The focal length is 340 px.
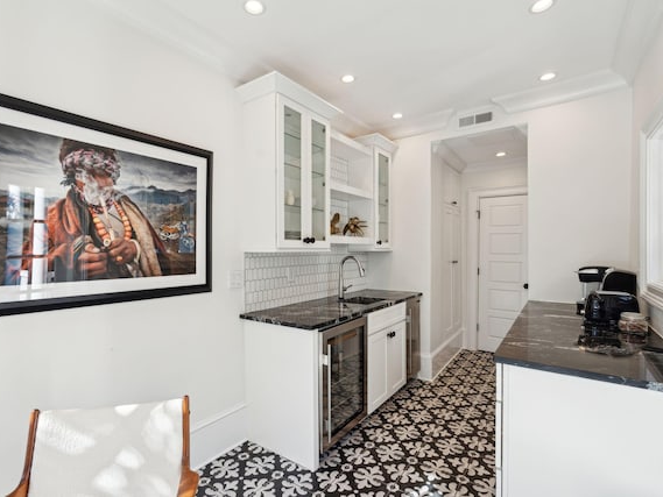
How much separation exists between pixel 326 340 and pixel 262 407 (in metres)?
0.72

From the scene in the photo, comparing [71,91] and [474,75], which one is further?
[474,75]

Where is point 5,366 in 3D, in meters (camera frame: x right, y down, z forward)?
(-1.40, 0.50, 1.41)

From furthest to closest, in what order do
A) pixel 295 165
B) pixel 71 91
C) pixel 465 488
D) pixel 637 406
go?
pixel 295 165, pixel 465 488, pixel 71 91, pixel 637 406

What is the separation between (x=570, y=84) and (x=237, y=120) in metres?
2.73

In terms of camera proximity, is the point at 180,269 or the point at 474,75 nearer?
the point at 180,269

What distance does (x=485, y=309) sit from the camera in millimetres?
4834

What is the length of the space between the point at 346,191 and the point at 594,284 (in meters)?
2.15

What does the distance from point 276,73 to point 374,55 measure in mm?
707

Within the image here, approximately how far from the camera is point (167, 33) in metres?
2.00

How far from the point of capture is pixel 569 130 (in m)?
3.04

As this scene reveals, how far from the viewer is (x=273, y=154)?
7.85ft

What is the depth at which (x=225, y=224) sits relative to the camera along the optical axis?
7.89 ft

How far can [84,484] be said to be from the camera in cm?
120

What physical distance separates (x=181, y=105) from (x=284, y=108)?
2.30 ft

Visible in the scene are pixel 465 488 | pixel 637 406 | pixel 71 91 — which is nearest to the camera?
pixel 637 406

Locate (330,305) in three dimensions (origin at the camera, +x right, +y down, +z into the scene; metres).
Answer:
(-0.02, 0.50, 2.99)

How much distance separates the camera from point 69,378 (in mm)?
1603

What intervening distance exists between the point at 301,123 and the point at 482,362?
11.8 feet

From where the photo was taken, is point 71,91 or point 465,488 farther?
point 465,488

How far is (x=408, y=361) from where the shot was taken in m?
3.47

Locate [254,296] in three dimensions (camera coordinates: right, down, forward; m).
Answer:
(-0.60, 0.37, 2.64)

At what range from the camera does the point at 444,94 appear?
3101 millimetres
